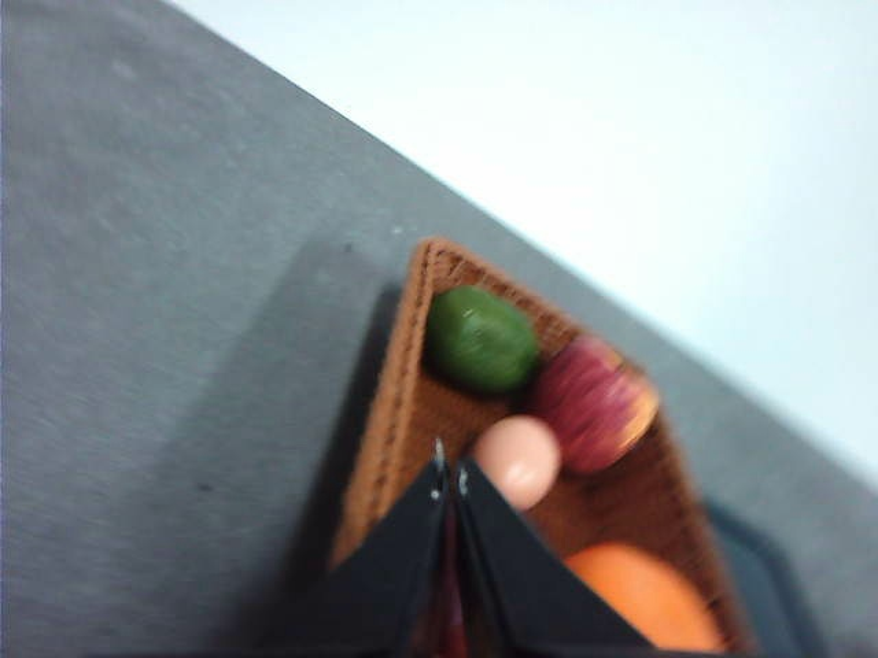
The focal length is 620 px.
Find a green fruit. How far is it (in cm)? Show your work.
Pixel: (483, 346)
Edge pixels: (459, 383), (501, 299)
Apparent size = sqrt((501 - 459)^2 + (383 - 299)^2) = 94 px
True size ≈ 5.7 cm
Distance from the camera = focal length * true size / apparent size = 620 * 5.7 / 94 = 37.6 cm
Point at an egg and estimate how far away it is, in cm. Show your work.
Pixel: (516, 451)
Edge pixels: (495, 424), (548, 489)
Apparent size = sqrt((548 - 495)^2 + (489 - 424)^2) = 84 px
True size ≈ 4.1 cm
Distance from the camera = focal length * true size / apparent size = 620 * 4.1 / 84 = 30.3 cm
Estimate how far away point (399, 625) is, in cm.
7.3
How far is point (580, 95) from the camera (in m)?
0.688
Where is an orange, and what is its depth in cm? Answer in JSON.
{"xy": [641, 586], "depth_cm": 24.5}
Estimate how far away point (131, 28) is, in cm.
53.2
